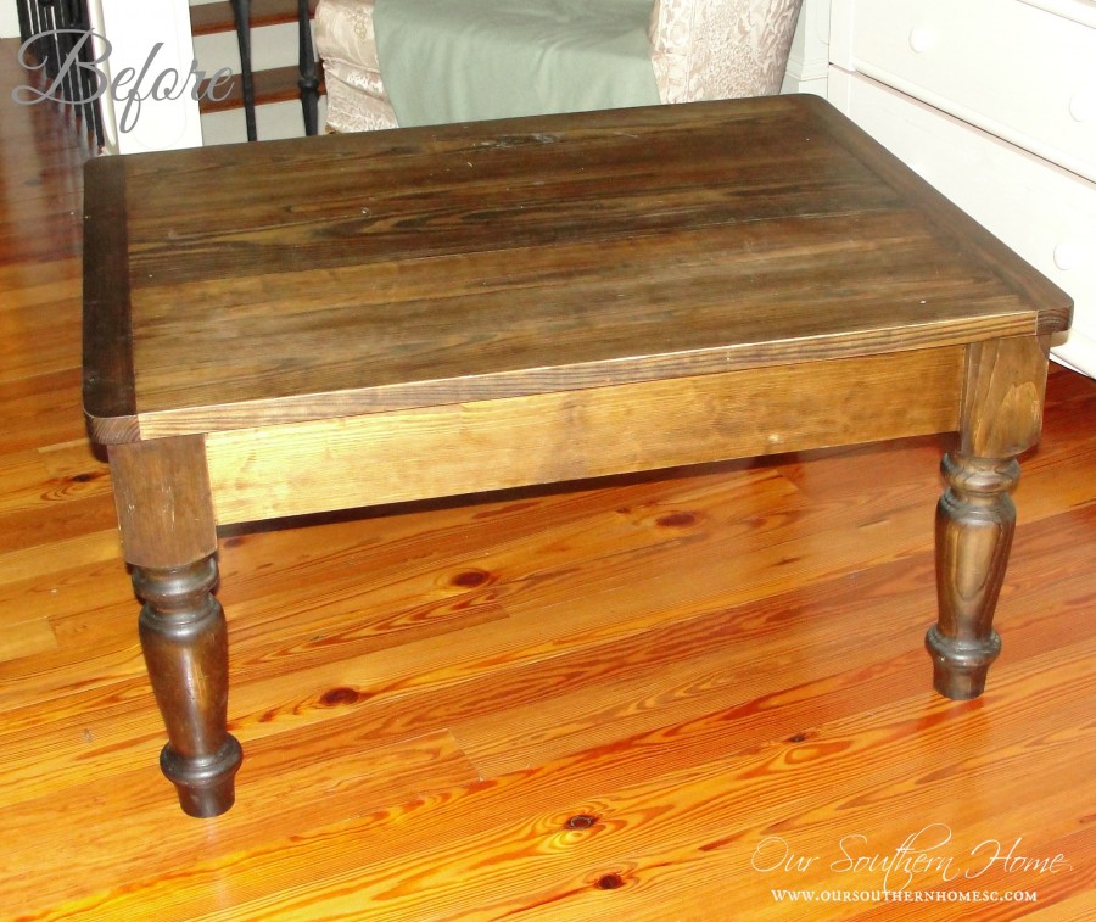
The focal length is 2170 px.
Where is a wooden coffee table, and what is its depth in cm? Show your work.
Position in the image: (537, 345)
Endpoints: (84, 381), (1063, 301)
Apparent size = sqrt((1063 - 84)^2 + (381 - 301)^2) = 982 px
Physical size: about 104.0 cm
Distance = focal length * physical size / apparent size = 2170 * 104.0 / 982 = 229.8 cm
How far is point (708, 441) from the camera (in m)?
2.273
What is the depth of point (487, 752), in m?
2.466
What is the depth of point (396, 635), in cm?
266.5
